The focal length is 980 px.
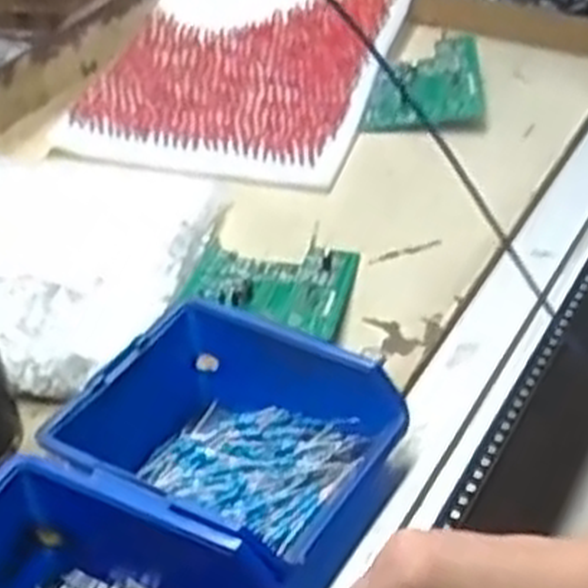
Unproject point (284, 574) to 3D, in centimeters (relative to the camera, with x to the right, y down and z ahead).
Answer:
(-0.4, 11.4, 38.9)

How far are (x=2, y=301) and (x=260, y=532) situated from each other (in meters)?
0.21

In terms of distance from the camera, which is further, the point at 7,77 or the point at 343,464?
the point at 7,77

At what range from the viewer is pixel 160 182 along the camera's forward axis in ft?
2.37

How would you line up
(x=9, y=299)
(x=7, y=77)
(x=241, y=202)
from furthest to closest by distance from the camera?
(x=7, y=77)
(x=241, y=202)
(x=9, y=299)

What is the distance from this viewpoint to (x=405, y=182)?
0.69 m

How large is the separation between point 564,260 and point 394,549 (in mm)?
312

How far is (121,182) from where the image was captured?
730mm

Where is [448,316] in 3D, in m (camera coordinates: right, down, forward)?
(0.093, 0.014, 0.587)

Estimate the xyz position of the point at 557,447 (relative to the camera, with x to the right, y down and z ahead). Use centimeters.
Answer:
(16.4, 9.5, 59.7)

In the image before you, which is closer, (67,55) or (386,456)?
(386,456)

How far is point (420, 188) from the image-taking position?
0.68 meters

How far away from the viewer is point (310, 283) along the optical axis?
1.924 feet

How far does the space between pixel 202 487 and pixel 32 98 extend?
447 mm

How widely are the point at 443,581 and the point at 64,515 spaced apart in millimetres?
187

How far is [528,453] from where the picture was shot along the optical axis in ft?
1.95

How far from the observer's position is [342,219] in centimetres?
66.0

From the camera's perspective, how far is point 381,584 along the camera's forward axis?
30.9 centimetres

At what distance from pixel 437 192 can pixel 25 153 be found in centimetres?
30.3

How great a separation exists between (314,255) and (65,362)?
0.570 feet

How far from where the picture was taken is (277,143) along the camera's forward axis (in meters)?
0.74

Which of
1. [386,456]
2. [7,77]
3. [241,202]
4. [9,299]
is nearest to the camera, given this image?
[386,456]

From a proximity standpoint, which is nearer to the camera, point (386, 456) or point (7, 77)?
point (386, 456)
